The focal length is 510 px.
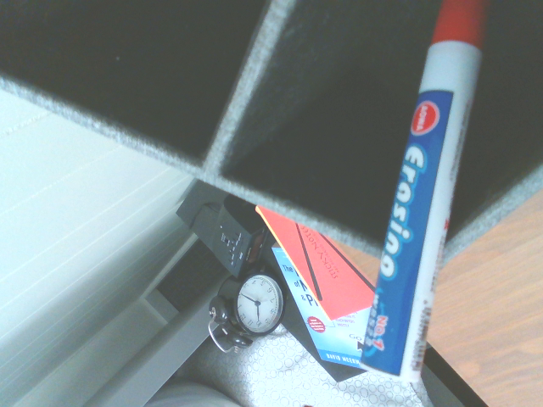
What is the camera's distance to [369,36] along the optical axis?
0.614ft

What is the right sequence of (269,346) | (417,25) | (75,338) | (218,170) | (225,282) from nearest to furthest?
(218,170), (417,25), (225,282), (269,346), (75,338)

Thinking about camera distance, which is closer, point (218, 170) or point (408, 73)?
point (218, 170)

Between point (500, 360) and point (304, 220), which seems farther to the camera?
point (500, 360)

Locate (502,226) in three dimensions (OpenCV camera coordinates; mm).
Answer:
(95, 11, 213)

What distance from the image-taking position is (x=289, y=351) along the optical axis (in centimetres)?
93.8

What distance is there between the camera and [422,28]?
0.183m

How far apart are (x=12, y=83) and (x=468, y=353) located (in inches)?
9.34

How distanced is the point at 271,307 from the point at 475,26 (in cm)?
68.6

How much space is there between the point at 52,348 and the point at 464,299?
45.72 inches

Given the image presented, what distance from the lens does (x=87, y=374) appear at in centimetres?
170.9

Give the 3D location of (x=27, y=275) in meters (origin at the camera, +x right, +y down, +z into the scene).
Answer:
(-0.251, 0.079, 0.532)

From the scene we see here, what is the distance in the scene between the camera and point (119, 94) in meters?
0.144

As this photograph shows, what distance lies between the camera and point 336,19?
0.140m

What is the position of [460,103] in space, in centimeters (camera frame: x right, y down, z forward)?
(5.0, -2.5, 13.8)

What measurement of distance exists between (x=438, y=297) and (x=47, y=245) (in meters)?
0.377

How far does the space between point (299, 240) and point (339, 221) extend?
49.8cm

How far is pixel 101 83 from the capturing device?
144 mm

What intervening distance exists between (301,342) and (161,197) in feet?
1.131

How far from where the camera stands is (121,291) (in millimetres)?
1325

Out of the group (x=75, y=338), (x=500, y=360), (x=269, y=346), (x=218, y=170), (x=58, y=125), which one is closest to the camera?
(x=218, y=170)

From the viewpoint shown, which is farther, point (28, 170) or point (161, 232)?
point (161, 232)

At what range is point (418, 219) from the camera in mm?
135
